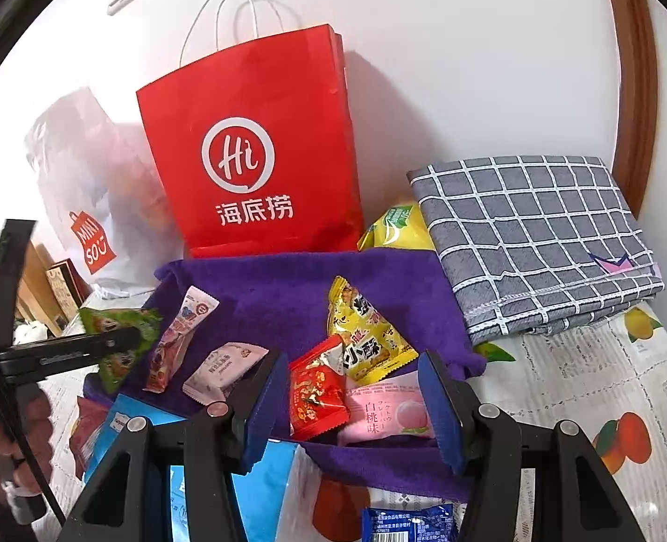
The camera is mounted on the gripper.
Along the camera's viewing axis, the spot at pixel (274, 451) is one hundred twenty-seven millimetres out.
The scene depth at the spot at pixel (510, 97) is two hundred eighty-seven millimetres.
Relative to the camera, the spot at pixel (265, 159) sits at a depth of two hundred seventy millimetres.
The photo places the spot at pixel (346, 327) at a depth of two hundred eleven millimetres.
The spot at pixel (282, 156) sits two hundred sixty-seven millimetres from the camera.
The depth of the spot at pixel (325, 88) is two hundred twenty-five millimetres.
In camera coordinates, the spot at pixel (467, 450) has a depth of sixty millimetres.
